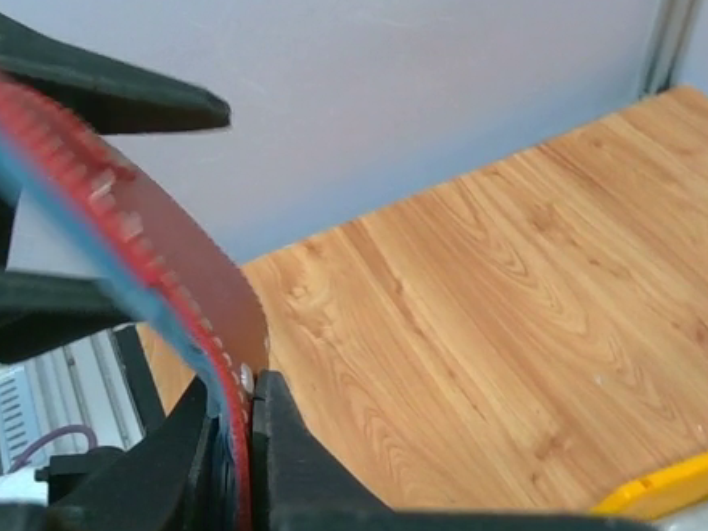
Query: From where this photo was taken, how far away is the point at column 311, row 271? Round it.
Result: 73 centimetres or so.
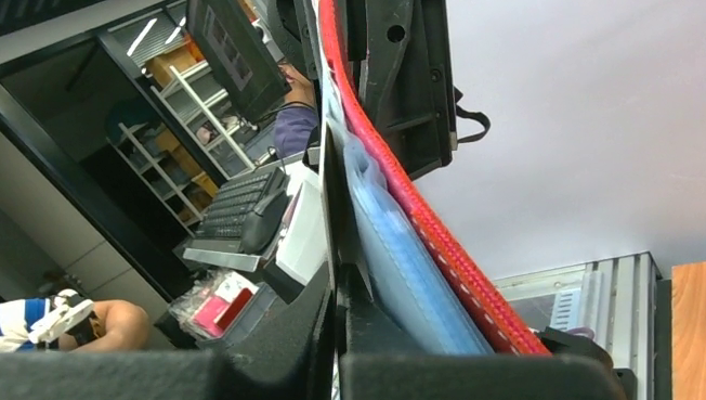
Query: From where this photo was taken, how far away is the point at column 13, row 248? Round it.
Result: 383 centimetres or so.
